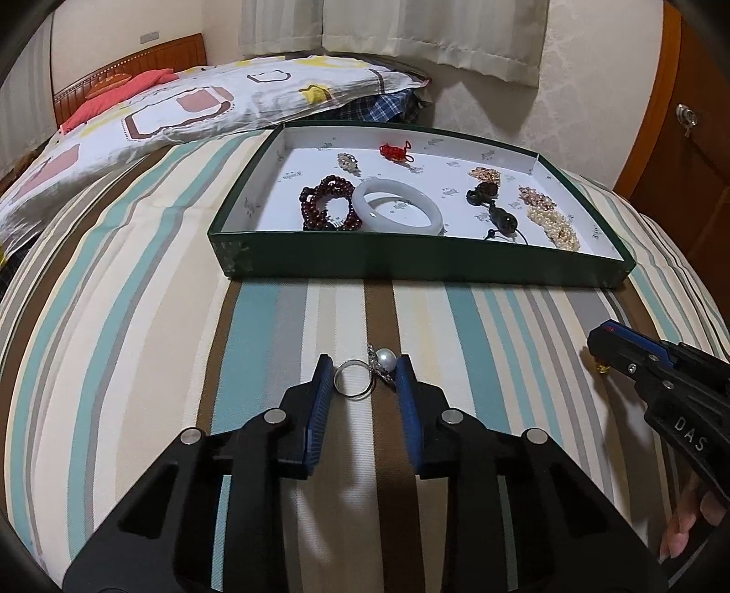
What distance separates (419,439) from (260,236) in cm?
11.7

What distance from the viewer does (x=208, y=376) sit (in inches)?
4.69

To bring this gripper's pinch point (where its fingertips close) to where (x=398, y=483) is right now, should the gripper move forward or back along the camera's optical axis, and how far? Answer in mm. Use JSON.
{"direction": "back", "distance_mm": 34}

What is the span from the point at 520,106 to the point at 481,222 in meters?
0.762

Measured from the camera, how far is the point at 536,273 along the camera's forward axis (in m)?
0.165

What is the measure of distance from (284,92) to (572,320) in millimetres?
717

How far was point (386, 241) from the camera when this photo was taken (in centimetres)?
14.2

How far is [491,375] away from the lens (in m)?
0.132

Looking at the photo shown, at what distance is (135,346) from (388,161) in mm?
281

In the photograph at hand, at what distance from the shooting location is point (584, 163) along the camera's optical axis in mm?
588

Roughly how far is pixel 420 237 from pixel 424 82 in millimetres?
926

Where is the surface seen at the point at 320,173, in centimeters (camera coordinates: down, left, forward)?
(-11.4, 4.1, 24.8)

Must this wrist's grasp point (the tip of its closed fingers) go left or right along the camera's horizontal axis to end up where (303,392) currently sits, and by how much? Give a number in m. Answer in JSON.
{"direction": "left", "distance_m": 0.020}

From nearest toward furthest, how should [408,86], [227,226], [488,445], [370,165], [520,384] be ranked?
[488,445], [520,384], [227,226], [370,165], [408,86]

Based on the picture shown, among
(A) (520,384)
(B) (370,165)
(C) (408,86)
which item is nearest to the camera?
(A) (520,384)

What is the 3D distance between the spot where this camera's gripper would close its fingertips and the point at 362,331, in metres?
0.021

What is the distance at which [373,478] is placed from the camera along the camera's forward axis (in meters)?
0.098

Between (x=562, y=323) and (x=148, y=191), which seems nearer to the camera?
(x=562, y=323)

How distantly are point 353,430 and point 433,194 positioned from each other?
20.8 cm

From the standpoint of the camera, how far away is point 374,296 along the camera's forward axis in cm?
15.9

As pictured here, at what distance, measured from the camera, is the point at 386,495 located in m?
0.093

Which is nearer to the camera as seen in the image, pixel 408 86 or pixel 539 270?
pixel 539 270

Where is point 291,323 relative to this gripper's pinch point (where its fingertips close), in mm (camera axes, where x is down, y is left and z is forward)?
(-20, 38, 13)

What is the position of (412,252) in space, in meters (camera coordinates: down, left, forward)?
(-0.022, -0.026, 0.148)

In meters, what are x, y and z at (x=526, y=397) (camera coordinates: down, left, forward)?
(0.055, -0.085, 0.123)

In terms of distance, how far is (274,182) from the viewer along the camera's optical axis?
23.3cm

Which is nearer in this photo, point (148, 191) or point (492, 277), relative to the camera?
point (492, 277)
